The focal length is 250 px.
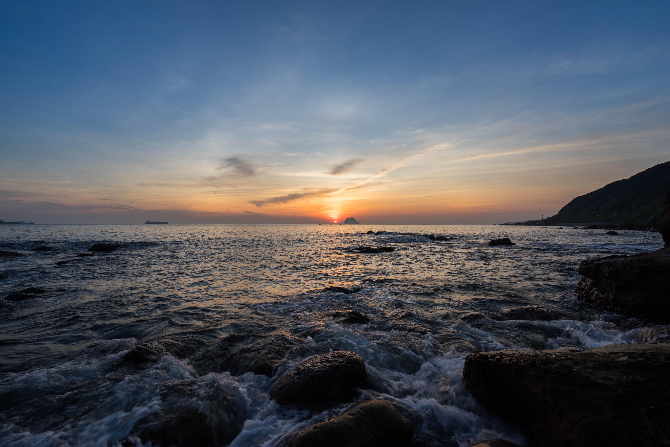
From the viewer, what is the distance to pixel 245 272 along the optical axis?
60.0 feet

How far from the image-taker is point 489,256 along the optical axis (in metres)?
26.0

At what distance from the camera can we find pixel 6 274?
659 inches

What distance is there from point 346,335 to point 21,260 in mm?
31699

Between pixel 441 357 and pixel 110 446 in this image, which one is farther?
pixel 441 357

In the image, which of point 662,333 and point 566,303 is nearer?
point 662,333

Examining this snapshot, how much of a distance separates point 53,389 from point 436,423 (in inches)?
301

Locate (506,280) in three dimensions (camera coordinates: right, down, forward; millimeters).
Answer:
(10092, 3354, 15016)

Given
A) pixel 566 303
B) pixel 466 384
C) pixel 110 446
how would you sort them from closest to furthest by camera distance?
pixel 110 446 → pixel 466 384 → pixel 566 303

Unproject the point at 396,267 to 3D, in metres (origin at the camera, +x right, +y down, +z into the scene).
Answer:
(5.07, 3.58, 20.89)

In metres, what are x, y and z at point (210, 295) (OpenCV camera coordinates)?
(-6.16, 3.54, 12.58)

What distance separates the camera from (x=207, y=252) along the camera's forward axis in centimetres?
3084

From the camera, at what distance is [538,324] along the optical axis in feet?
27.1

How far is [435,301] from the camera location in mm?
11312

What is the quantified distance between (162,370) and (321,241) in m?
46.3

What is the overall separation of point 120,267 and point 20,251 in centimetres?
2166

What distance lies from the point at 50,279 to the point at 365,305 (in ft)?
62.6

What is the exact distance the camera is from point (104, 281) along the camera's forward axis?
15.0m

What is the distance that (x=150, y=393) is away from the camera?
5117 mm

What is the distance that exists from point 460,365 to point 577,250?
111ft

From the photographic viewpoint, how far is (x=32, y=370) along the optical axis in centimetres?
597

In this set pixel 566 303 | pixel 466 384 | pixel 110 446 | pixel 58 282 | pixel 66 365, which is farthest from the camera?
pixel 58 282

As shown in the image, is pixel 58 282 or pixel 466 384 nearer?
pixel 466 384
